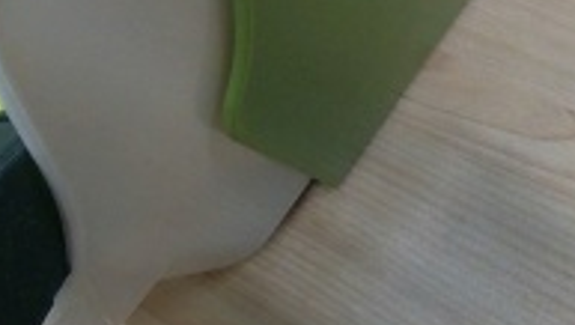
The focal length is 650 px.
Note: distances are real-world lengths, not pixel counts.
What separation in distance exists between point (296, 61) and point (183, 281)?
0.245 feet

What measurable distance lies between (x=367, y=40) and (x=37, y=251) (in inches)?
3.45

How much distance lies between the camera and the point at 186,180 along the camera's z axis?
0.10 metres

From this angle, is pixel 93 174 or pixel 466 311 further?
pixel 466 311

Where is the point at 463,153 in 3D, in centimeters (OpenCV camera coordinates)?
(4.7, -0.3, 17.4)

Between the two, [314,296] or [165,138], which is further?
[314,296]

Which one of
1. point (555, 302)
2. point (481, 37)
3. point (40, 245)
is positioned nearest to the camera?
point (40, 245)

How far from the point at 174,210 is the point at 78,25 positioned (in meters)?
0.04

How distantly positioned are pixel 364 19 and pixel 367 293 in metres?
0.07

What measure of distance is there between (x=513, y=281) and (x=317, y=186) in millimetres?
53

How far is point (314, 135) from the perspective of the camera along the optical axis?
0.13 metres

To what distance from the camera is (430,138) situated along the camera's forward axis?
178 mm

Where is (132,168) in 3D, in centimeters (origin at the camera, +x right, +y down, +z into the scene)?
(-2.1, 0.1, 8.7)

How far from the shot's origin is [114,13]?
70mm

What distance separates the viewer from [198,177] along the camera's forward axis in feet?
0.34

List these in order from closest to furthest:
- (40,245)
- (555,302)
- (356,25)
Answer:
(40,245), (356,25), (555,302)

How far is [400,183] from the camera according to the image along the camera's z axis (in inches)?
6.75

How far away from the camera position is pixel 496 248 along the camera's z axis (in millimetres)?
160

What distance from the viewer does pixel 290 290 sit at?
0.16 metres

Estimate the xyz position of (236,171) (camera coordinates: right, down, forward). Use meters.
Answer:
(-0.009, 0.001, 0.117)

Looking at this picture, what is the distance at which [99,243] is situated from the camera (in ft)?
0.30

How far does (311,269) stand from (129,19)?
0.10 metres
